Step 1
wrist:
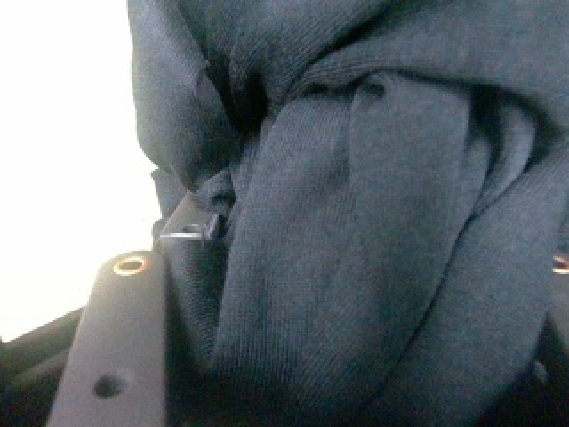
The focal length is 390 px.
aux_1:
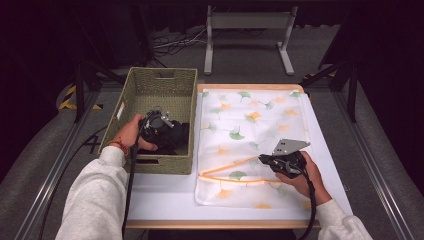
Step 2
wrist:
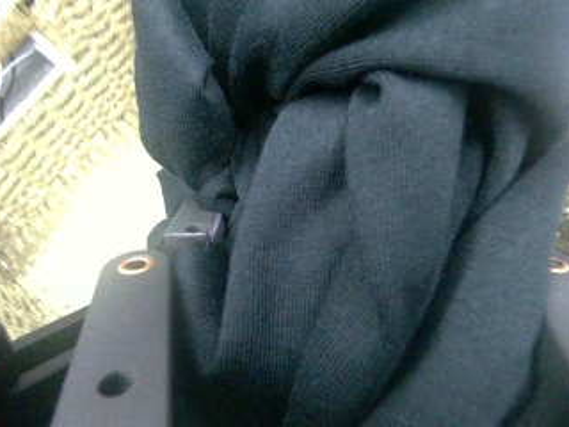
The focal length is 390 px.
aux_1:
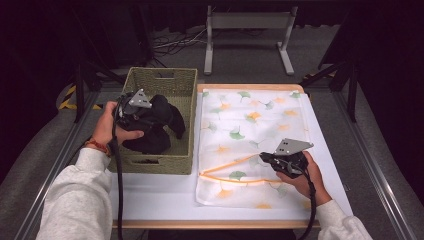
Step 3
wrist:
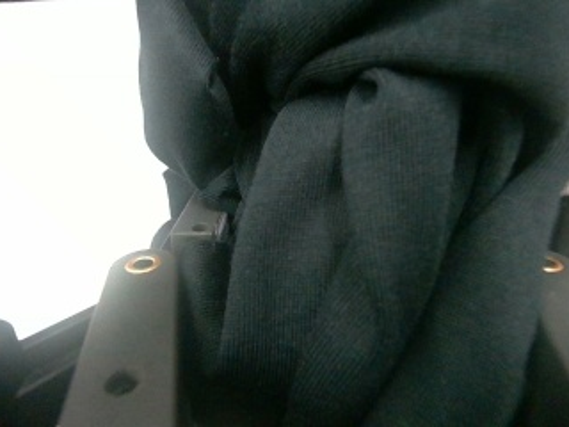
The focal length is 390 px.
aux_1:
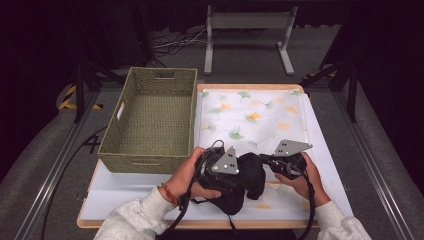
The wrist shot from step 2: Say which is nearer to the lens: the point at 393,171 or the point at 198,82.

The point at 393,171.

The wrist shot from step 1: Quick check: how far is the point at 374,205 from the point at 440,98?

2.0 cm.

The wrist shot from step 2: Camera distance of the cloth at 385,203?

6.1 cm.

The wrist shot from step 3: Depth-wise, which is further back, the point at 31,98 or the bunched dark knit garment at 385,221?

The point at 31,98.

